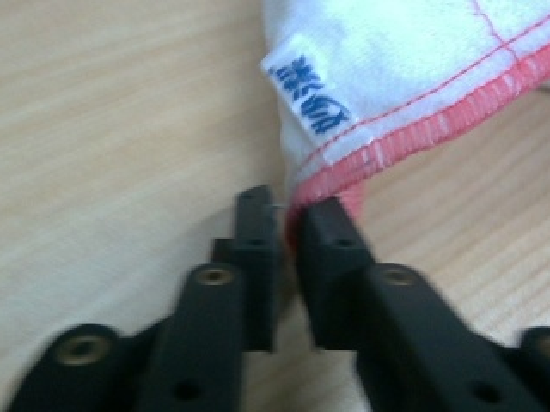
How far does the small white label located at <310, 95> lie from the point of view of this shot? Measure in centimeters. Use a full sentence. Along the camera's viewing axis, the small white label located at <310, 95> is 9.0 centimeters out.
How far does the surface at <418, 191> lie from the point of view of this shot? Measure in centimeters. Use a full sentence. Along the camera's viewing axis, the surface at <418, 191> is 12.5 centimeters out.
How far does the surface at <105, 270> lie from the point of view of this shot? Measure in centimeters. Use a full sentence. Along the camera's viewing axis, the surface at <105, 270> is 10.8 centimeters out.
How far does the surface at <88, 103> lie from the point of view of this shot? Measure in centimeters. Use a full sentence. Along the camera's viewing axis, the surface at <88, 103> is 13.5 centimeters out.
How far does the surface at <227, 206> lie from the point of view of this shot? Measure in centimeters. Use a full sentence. Along the camera's viewing axis, the surface at <227, 206> is 11.9 centimeters out.
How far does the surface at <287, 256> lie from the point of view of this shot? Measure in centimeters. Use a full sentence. Along the camera's viewing axis, the surface at <287, 256> is 9.9 centimeters out.
